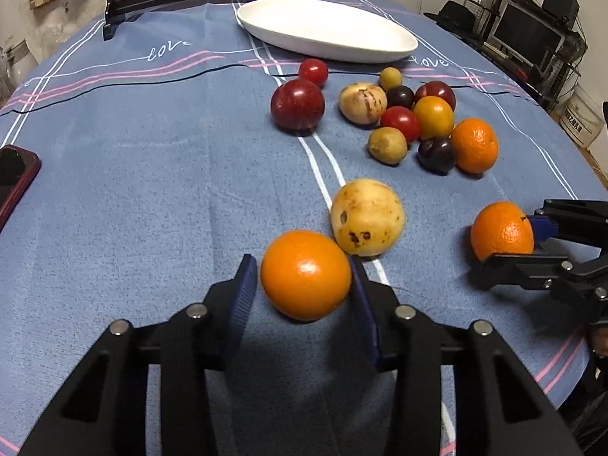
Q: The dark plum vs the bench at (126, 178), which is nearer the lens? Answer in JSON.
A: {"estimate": "bench"}
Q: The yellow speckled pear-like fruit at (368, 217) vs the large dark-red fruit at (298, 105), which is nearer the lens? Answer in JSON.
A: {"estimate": "yellow speckled pear-like fruit"}
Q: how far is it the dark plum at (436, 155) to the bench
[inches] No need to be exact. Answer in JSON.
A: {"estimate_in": 8}
